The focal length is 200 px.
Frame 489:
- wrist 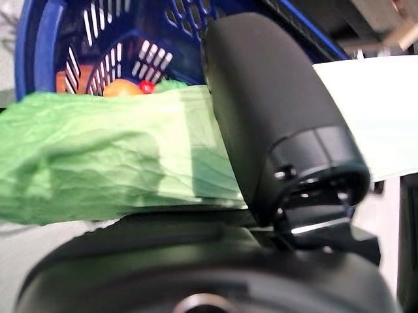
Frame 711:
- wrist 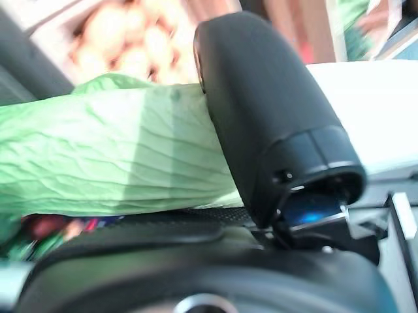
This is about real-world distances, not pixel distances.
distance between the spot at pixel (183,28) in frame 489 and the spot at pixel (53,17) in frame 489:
151mm.
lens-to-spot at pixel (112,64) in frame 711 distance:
329mm.
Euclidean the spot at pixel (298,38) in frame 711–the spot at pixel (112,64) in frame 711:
346mm.
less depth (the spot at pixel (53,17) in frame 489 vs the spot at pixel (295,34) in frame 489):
The spot at pixel (53,17) in frame 489.
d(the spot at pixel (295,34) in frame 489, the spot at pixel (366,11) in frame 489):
104mm.
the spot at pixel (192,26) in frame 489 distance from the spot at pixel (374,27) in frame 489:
263mm.
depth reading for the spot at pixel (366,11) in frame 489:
262mm.
